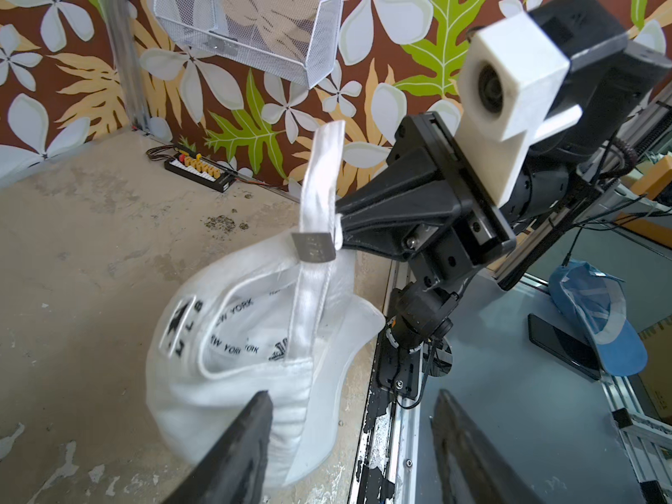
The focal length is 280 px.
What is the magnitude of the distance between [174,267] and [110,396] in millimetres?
196

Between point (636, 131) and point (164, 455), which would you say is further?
point (636, 131)

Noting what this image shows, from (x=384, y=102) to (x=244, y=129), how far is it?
0.357m

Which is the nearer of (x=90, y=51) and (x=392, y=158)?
(x=392, y=158)

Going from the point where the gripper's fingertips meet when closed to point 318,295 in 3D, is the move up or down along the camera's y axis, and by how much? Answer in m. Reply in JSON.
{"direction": "up", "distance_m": 0.029}

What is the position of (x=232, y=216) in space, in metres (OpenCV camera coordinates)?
(-0.220, -0.073, 0.623)

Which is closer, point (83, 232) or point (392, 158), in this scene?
point (392, 158)

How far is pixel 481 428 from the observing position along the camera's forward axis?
0.458 metres

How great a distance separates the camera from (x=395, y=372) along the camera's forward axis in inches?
18.80

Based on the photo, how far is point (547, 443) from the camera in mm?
467

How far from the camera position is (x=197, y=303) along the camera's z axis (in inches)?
5.25

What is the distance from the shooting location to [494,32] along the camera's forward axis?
0.100 meters

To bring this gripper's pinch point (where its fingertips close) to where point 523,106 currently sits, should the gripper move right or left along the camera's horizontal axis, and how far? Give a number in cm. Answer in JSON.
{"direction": "right", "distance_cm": 6.3}

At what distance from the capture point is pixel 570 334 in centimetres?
64.7

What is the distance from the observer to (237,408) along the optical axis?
0.131m

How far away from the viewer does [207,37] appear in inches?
19.67

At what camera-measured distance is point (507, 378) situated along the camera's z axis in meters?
0.533

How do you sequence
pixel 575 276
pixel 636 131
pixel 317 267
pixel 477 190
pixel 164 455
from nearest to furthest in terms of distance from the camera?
pixel 317 267
pixel 477 190
pixel 164 455
pixel 636 131
pixel 575 276

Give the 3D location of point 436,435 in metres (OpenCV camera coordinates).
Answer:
(0.033, 0.057, 0.092)

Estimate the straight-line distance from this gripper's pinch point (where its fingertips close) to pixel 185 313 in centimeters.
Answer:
8.6

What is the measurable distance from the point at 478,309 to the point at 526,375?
0.150 metres

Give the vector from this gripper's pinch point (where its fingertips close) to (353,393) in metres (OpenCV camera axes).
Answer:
(0.022, 0.159, 0.351)

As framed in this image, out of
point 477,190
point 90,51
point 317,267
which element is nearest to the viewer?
point 317,267

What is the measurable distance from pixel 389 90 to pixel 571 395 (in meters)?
0.682

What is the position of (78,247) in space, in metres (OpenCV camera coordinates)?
(-0.415, -0.008, 0.488)

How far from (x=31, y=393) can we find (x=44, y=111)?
0.515 m

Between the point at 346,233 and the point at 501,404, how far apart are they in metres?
0.521
